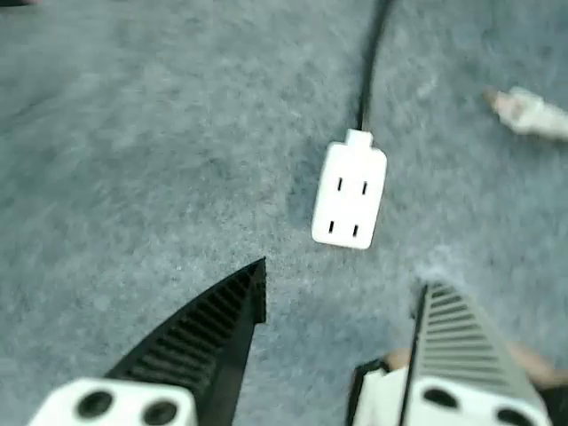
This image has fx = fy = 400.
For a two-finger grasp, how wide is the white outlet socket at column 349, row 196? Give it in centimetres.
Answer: about 3.0 cm
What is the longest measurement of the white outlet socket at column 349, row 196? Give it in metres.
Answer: about 0.056 m
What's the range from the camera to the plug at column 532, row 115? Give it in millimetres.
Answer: about 180 mm
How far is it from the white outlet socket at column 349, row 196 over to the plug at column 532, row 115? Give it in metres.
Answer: about 0.088 m
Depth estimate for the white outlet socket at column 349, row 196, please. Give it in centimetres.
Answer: about 19.1 cm
